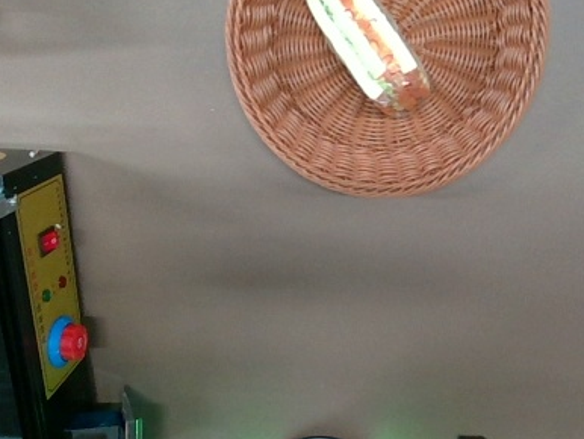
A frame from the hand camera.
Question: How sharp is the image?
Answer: Slightly soft and grainy.

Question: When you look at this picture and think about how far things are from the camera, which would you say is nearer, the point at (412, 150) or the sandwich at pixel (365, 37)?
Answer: The sandwich at pixel (365, 37).

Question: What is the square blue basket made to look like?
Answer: The basket is round and brown rather than square and blue, and it looks like woven wicker.

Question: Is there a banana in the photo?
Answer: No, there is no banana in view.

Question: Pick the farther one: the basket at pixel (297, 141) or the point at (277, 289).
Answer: The point at (277, 289).

